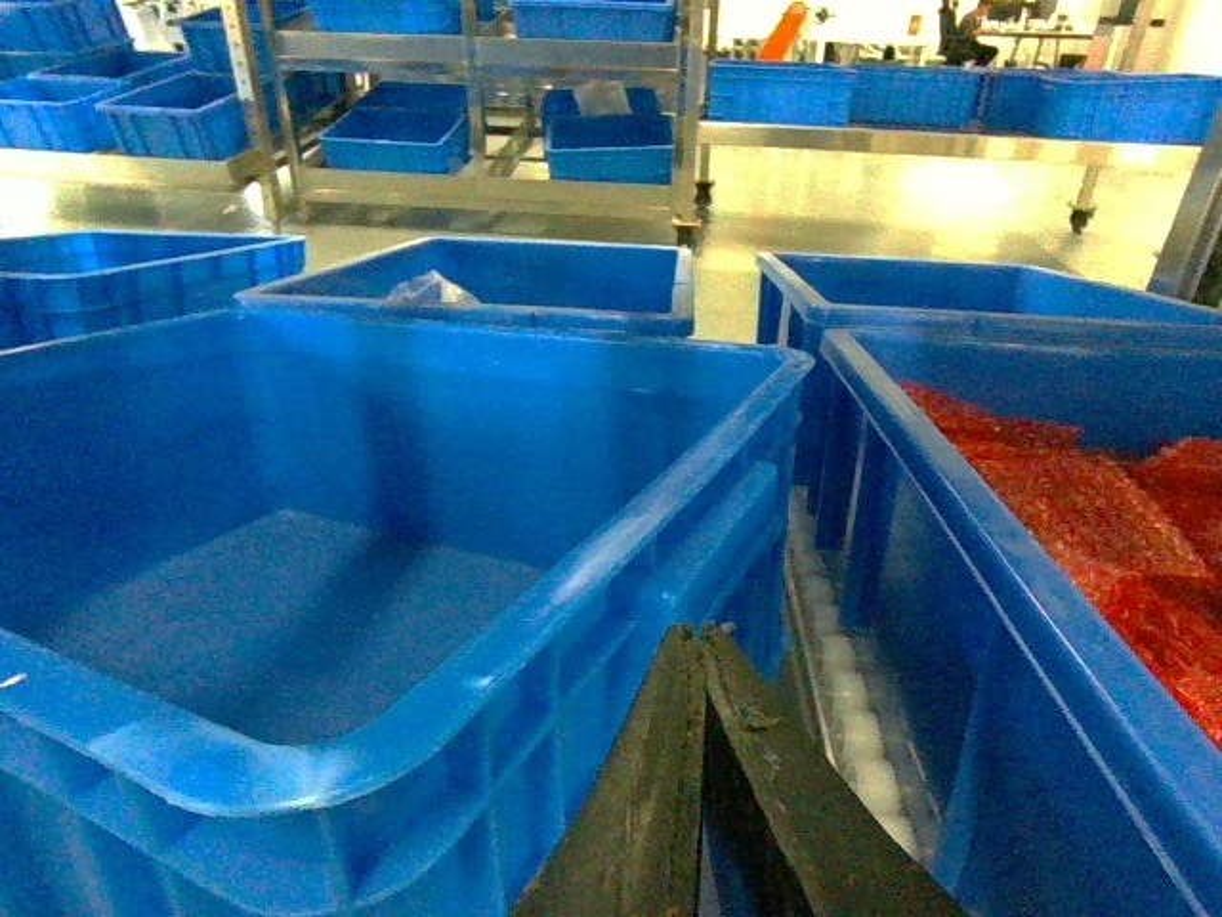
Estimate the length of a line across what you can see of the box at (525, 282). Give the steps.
Real size ~ 34.7 cm
Endpoints: (327, 269), (691, 293)
Size in the image = sqrt((691 - 327)**2 + (293 - 269)**2) = 365 px
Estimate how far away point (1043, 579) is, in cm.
21.6
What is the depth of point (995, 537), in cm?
24.0
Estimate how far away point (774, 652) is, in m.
0.385
